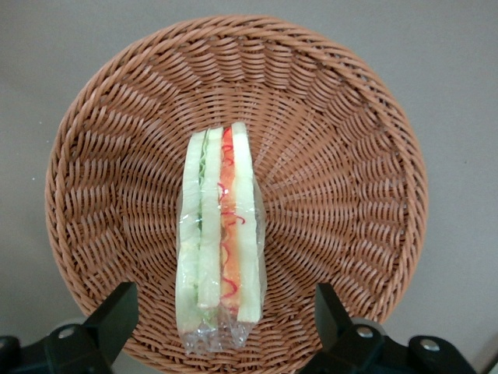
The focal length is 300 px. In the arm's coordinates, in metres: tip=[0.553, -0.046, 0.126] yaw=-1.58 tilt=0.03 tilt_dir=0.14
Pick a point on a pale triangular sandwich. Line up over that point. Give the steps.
Pale triangular sandwich: pixel (219, 250)
Spot straight below the gripper: (229, 282)
Gap right in the image ~ -0.006 m
Gap up in the image ~ 0.015 m
Image right, in the arm's axes = (cos(yaw), sin(yaw)) = (cos(-1.58), sin(-1.58)) = (-0.009, -1.000)
Image up, in the arm's axes = (-sin(yaw), cos(yaw)) = (1.000, -0.009)
Move = gap right * image right + gap up * image up = -0.006 * (-0.009, -1.000) + 0.015 * (1.000, -0.009) = (0.015, 0.006) m
Goal = tip + move = (0.553, -0.046) + (0.015, 0.006) = (0.568, -0.040) m
Length of the move = sqrt(0.015**2 + 0.006**2) = 0.016 m
Lined up to begin with (within 0.02 m)? 0.016 < 0.02, so yes
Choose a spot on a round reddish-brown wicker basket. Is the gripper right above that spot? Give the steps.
Round reddish-brown wicker basket: pixel (342, 195)
Spot straight below the gripper: (229, 282)
Gap right in the image ~ 0.095 m
Gap up in the image ~ 0.032 m
Image right, in the arm's axes = (cos(yaw), sin(yaw)) = (cos(-1.58), sin(-1.58)) = (-0.009, -1.000)
Image up, in the arm's axes = (-sin(yaw), cos(yaw)) = (1.000, -0.009)
Move = gap right * image right + gap up * image up = 0.095 * (-0.009, -1.000) + 0.032 * (1.000, -0.009) = (0.031, -0.095) m
Goal = tip + move = (0.553, -0.046) + (0.031, -0.095) = (0.584, -0.141) m
Length of the move = sqrt(0.031**2 + (-0.095)**2) = 0.100 m
Lined up (within 0.02 m)? 0.100 >= 0.02, so no
